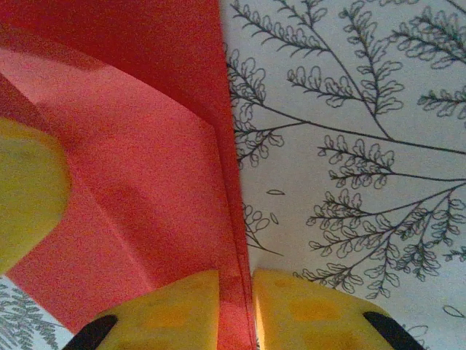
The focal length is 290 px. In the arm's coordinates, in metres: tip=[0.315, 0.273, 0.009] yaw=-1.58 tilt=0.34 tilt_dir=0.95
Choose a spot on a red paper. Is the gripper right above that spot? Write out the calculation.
Red paper: pixel (154, 218)
Spot straight below the gripper: (238, 283)
Gap right in the image ≈ -0.026 m
Gap up in the image ≈ 0.022 m
Image right, in the arm's axes = (cos(yaw), sin(yaw)) = (cos(-1.58), sin(-1.58)) = (-0.009, -1.000)
Image up, in the arm's axes = (-sin(yaw), cos(yaw)) = (1.000, -0.009)
Move = gap right × image right + gap up × image up = -0.026 × (-0.009, -1.000) + 0.022 × (1.000, -0.009) = (0.022, 0.026) m
Target = tip + move = (0.315, 0.273) + (0.022, 0.026) = (0.337, 0.299) m
Distance to move = √(0.022² + 0.026²) = 0.034 m
Lined up (within 0.02 m)? 0.034 ≥ 0.02, so no
